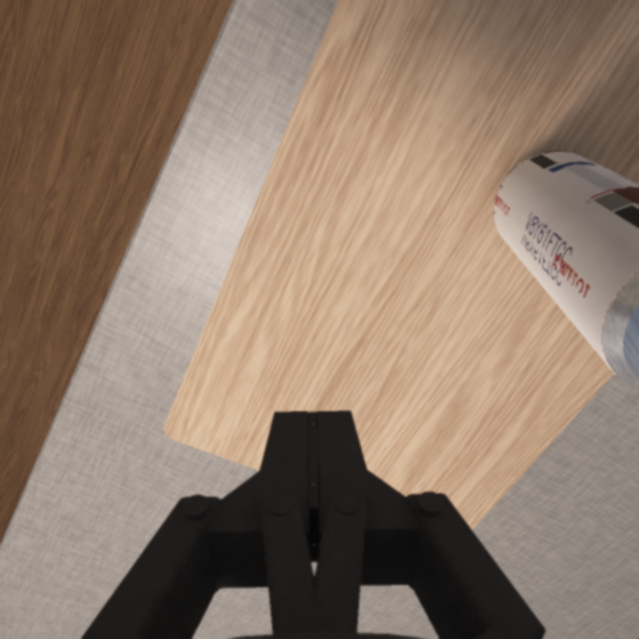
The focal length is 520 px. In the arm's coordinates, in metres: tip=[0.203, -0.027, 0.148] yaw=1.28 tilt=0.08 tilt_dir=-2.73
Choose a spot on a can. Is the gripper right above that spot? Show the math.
Can: pixel (580, 247)
Where the gripper would land: (327, 216)
Offset right in the image ≈ 0.088 m
Offset up in the image ≈ 0.020 m (measured in the arm's xy plane; from this camera angle, the point appears below the landing spot)
Image right, in the arm's axes = (cos(yaw), sin(yaw)) = (cos(1.28), sin(1.28)) = (0.287, 0.958)
Image up, in the arm's axes = (-sin(yaw), cos(yaw)) = (-0.958, 0.287)
Move = offset right × image right + offset up × image up = 0.088 × (0.287, 0.958) + 0.020 × (-0.958, 0.287) = (0.006, 0.090) m
Target = tip + move = (0.203, -0.027) + (0.006, 0.090) = (0.209, 0.063) m
Distance to move = √(0.006² + 0.090²) = 0.090 m
Lined up (within 0.02 m)? 0.090 ≥ 0.02, so no
